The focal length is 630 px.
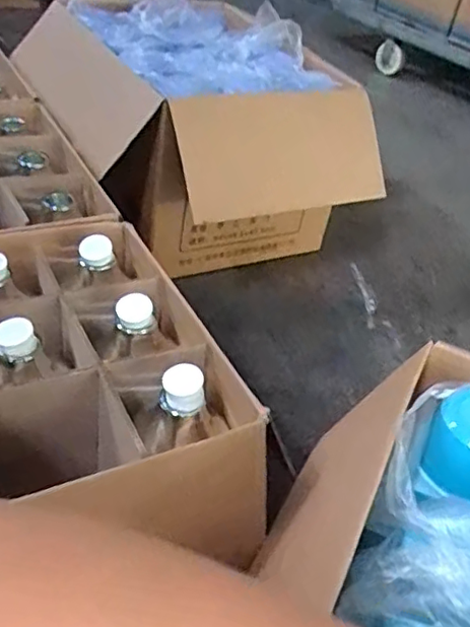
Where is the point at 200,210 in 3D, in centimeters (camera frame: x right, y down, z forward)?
(-7.1, -21.1, 130.0)

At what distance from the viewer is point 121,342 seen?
0.785 metres

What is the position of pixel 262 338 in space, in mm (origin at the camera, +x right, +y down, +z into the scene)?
(59, 53, 1344)

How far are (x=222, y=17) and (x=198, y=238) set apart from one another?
694 millimetres

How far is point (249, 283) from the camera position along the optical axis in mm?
1489

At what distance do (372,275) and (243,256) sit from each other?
0.353 m

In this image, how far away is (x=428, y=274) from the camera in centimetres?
168.4

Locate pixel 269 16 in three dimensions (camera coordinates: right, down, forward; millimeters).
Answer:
(84, -721, 1549)

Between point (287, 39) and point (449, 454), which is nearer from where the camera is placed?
point (449, 454)

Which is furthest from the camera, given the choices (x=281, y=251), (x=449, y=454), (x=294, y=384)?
(x=281, y=251)

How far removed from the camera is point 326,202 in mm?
1431

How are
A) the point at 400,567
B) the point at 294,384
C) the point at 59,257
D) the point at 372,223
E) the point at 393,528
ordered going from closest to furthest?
the point at 400,567, the point at 393,528, the point at 59,257, the point at 294,384, the point at 372,223

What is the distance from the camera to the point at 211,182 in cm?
131.4

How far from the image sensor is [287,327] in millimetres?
1415

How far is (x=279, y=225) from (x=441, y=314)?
470mm

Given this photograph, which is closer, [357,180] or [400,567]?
[400,567]

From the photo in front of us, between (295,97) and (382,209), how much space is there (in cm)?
69.0

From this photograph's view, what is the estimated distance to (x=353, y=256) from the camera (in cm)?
166.8

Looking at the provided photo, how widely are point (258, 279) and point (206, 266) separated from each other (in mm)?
130

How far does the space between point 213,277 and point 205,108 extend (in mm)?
393

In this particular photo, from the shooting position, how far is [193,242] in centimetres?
137.1

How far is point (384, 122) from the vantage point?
2026mm

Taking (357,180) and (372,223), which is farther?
(372,223)
